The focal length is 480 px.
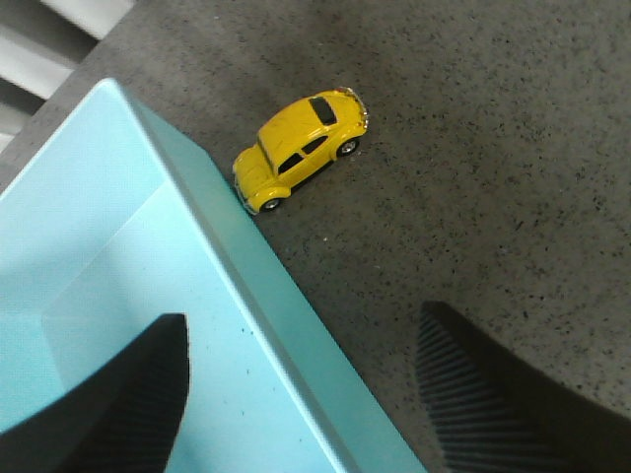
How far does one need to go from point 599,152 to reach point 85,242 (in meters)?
0.386

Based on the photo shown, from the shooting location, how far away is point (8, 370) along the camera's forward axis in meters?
0.385

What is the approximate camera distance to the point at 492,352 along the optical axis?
8.9 centimetres

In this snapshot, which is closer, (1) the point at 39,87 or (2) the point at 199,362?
(2) the point at 199,362

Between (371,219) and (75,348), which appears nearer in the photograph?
(371,219)

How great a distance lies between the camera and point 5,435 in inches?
2.71

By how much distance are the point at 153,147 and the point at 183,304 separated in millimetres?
143

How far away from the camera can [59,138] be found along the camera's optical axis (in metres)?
0.332

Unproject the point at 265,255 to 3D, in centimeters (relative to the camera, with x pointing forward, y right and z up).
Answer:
(32.7, -3.4, -2.8)

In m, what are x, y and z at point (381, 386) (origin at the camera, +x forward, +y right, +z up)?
(0.296, 0.040, -0.105)

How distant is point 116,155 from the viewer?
14.38 inches

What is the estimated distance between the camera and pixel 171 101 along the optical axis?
451 millimetres

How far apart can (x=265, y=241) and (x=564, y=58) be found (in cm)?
22.7

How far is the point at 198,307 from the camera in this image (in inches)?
14.70

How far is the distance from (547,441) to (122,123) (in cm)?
34.4

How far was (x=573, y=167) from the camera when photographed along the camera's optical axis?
0.276 meters

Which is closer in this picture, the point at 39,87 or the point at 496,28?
the point at 496,28

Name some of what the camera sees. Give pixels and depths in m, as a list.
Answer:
- box wall (285, 324): 0.256 m
- beetle (301, 150): 0.329 m
